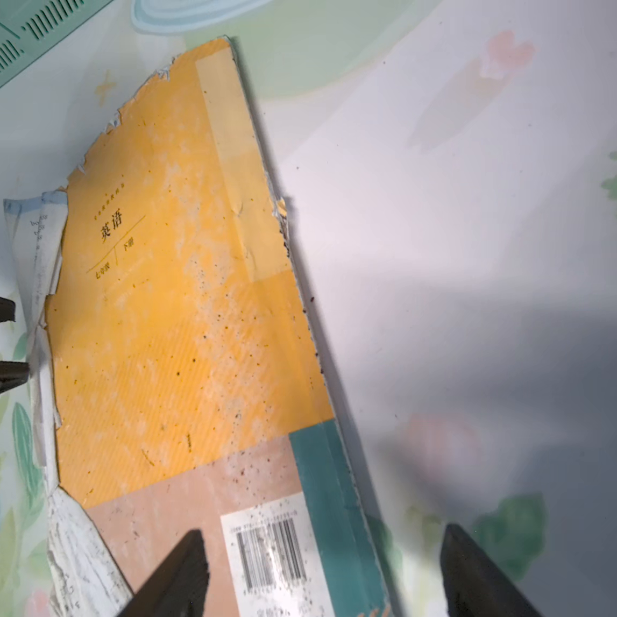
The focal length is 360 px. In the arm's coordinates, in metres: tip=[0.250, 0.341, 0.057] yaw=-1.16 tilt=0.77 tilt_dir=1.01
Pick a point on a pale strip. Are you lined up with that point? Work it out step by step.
Pale strip: at (234, 141)
Going straight down, the gripper lands at: (369, 495)
Gap right in the image ~ -0.063 m
Gap up in the image ~ 0.148 m
Image right, in the arm's axes = (cos(yaw), sin(yaw)) = (cos(-1.16), sin(-1.16)) = (0.399, -0.917)
Image up, in the arm's axes = (-sin(yaw), cos(yaw)) = (0.917, 0.399)
Move = gap right * image right + gap up * image up = -0.063 * (0.399, -0.917) + 0.148 * (0.917, 0.399) = (0.111, 0.117) m
New position = tip + move = (0.250, 0.341) + (0.111, 0.117) = (0.361, 0.458) m
Distance to move = sqrt(0.111**2 + 0.117**2) = 0.161 m
Lined up (within 0.02 m)? 0.161 >= 0.02, so no
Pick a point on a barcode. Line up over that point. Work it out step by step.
Barcode: at (270, 550)
Going straight down, the gripper lands at: (369, 495)
Gap right in the image ~ -0.040 m
Gap up in the image ~ -0.023 m
Image right, in the arm's axes = (cos(yaw), sin(yaw)) = (cos(-1.16), sin(-1.16)) = (0.399, -0.917)
Image up, in the arm's axes = (-sin(yaw), cos(yaw)) = (0.917, 0.399)
Move = gap right * image right + gap up * image up = -0.040 * (0.399, -0.917) + (-0.023) * (0.917, 0.399) = (-0.037, 0.028) m
New position = tip + move = (0.250, 0.341) + (-0.037, 0.028) = (0.213, 0.369) m
Distance to move = sqrt((-0.037)**2 + 0.028**2) = 0.046 m
Lined up before the move (within 0.02 m)? 0.046 >= 0.02, so no
